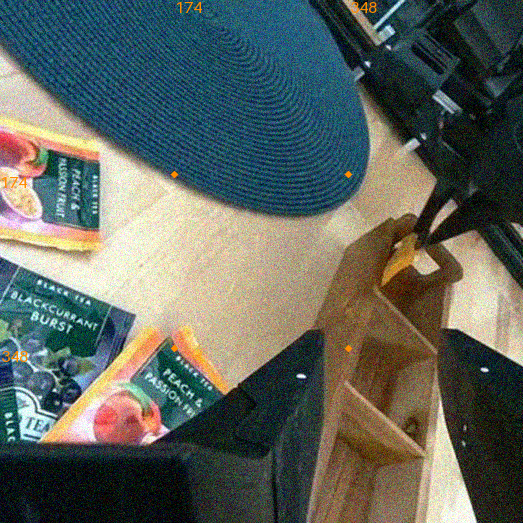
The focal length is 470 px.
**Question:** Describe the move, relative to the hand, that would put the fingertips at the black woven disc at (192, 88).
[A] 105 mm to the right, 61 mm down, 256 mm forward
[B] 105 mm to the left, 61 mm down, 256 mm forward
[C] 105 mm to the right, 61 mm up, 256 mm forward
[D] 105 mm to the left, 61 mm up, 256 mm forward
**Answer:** D

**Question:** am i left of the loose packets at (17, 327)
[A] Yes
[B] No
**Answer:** B

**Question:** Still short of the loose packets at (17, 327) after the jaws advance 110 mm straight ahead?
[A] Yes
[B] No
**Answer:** B

